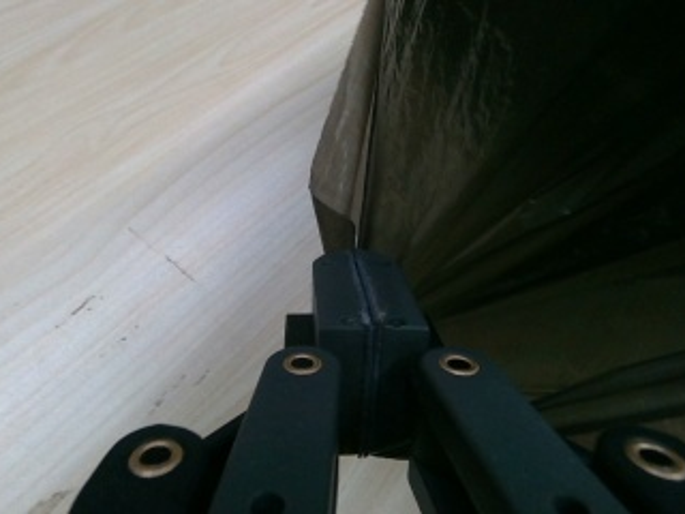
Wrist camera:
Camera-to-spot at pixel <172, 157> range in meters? Depth: 0.259 metres.
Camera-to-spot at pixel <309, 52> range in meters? Depth: 0.326 metres.
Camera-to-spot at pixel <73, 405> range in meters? Depth: 0.186 metres.
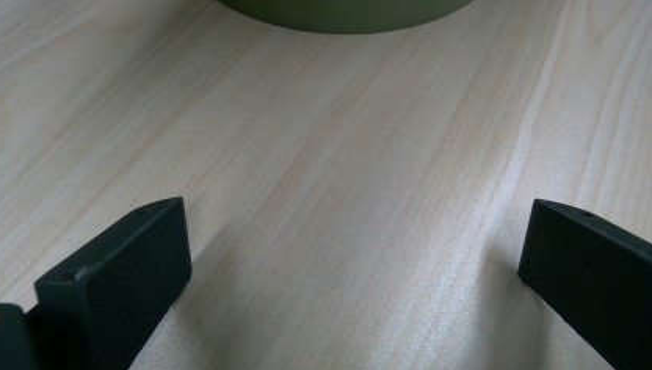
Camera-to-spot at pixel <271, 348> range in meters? Depth: 0.089 metres.
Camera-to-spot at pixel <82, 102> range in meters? Depth: 0.125 metres.
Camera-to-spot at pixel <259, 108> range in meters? Depth: 0.124 metres.
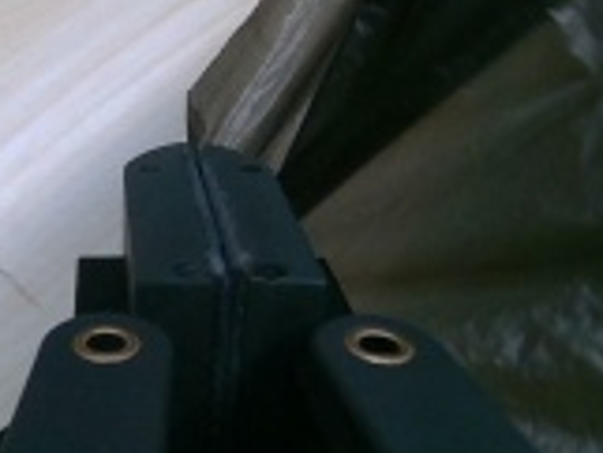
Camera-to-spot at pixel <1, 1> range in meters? Depth: 0.297 metres.
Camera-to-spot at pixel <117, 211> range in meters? Depth: 0.267 metres.
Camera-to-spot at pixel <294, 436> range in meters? Depth: 0.086 metres.
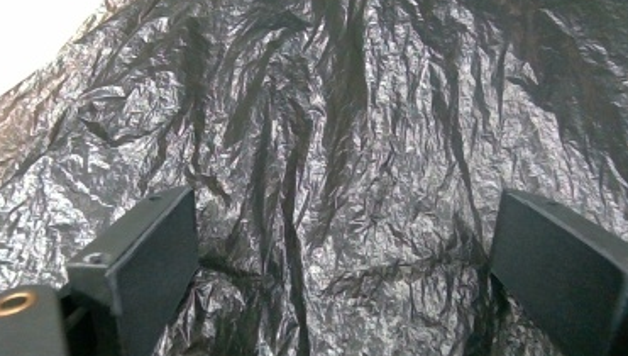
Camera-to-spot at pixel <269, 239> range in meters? Depth: 0.123 metres.
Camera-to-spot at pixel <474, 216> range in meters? Depth: 0.123 metres.
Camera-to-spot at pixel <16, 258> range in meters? Depth: 0.113 metres.
